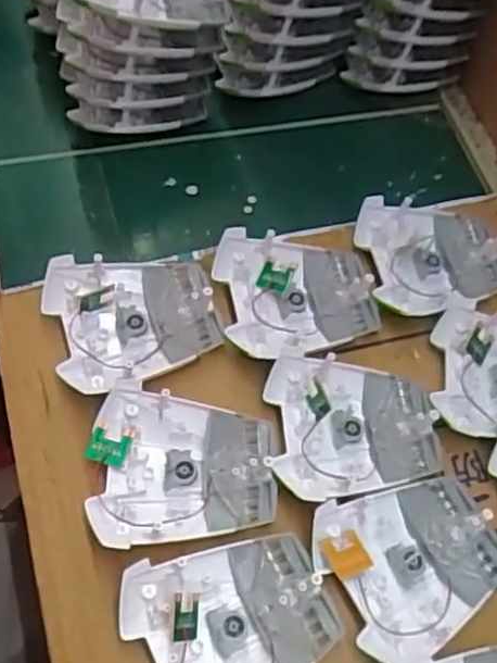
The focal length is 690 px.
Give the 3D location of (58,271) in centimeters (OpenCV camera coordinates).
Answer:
(-12.5, -3.9, 46.4)

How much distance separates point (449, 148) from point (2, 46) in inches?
15.72

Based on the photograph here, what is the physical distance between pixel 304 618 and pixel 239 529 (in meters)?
0.062

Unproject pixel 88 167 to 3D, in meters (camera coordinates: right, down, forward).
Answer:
(-0.124, -0.126, 0.552)

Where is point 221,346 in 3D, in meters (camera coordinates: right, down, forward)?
(-0.018, 0.010, 0.461)

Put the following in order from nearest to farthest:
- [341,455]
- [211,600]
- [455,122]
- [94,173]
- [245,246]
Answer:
1. [211,600]
2. [341,455]
3. [245,246]
4. [94,173]
5. [455,122]

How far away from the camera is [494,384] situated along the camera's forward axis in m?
0.468

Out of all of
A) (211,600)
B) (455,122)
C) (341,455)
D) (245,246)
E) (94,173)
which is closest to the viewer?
(211,600)

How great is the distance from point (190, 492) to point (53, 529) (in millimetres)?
82

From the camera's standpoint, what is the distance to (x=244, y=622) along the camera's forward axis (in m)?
0.382

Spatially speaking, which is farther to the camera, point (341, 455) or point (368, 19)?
point (368, 19)

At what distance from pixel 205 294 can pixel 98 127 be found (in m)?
0.172

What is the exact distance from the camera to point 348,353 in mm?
481

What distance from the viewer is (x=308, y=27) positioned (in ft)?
1.825

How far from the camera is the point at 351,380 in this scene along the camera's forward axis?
1.509ft

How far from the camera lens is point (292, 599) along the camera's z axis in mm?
386

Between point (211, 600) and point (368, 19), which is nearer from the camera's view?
point (211, 600)

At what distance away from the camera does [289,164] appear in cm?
58.0

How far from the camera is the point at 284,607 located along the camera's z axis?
15.12 inches

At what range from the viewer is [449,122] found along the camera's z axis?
2.057 ft

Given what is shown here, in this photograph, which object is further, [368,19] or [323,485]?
[368,19]

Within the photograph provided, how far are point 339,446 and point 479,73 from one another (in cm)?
36.7

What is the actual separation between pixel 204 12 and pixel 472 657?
0.455m
